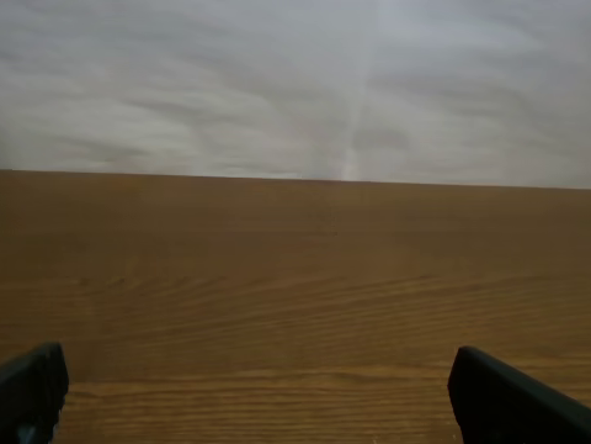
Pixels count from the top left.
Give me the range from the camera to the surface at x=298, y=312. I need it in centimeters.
38.3
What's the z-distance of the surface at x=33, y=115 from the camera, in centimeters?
52.0
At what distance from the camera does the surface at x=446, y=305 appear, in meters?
0.428
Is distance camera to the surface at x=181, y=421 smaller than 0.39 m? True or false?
True
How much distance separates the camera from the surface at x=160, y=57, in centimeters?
52.7
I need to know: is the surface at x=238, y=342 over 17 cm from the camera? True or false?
True
